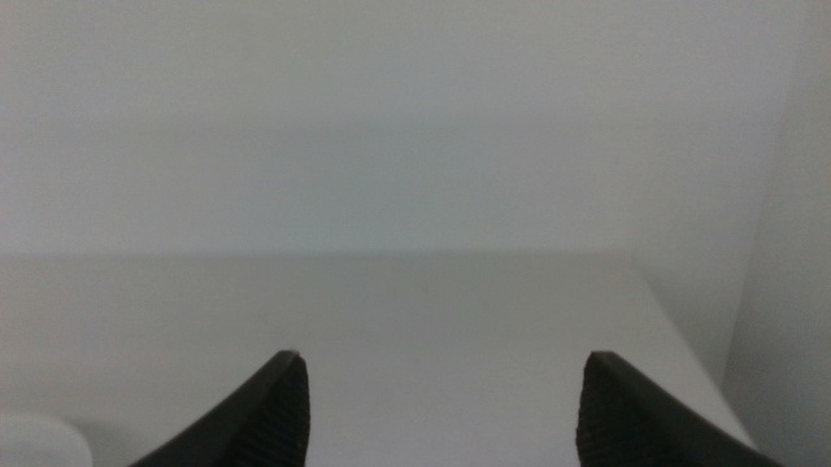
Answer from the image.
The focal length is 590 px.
Query: Next target the white bowl at x=42, y=443: what gripper-frame move gets the fingertips there?
Result: Left: 0.248 metres, then down: 0.188 metres, then forward: 0.207 metres.
